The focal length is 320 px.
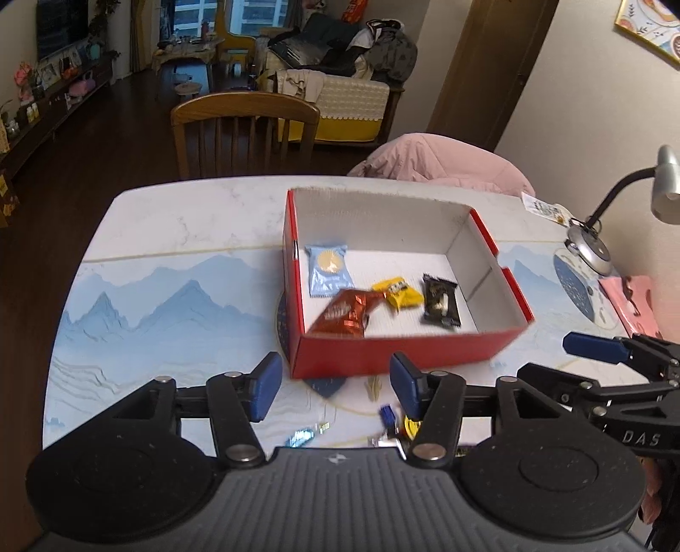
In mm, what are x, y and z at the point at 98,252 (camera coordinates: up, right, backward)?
(47, -370, -394)

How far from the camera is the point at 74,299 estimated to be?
1.102ft

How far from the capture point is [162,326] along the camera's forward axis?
351 millimetres

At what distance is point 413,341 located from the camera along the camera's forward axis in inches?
11.51

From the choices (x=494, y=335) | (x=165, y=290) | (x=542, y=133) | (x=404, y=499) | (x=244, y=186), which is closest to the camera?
(x=404, y=499)

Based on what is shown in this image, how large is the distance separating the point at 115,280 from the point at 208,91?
316.4cm

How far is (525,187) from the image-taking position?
0.791 metres

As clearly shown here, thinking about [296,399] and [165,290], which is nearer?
[296,399]

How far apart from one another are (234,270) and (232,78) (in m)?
3.883

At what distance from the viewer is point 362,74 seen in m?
1.725

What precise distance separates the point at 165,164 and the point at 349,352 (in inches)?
80.11

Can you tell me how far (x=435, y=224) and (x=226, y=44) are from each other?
4540 millimetres

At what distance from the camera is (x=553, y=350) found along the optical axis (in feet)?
1.460

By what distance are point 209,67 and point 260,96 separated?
2.685 m

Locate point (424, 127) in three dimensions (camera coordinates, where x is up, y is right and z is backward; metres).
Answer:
(1.188, 0.672, -2.152)

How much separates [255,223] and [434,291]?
29.4cm

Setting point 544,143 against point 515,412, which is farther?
point 544,143

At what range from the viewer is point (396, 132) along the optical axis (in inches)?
83.29

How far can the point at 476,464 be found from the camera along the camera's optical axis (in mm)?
53

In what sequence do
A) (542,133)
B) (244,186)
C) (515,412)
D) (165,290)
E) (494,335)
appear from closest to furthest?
(515,412) → (494,335) → (165,290) → (244,186) → (542,133)

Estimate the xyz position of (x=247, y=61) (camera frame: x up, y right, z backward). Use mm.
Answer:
(2954, -1178, -3362)

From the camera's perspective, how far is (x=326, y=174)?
1.882 metres

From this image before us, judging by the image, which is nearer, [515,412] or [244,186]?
[515,412]
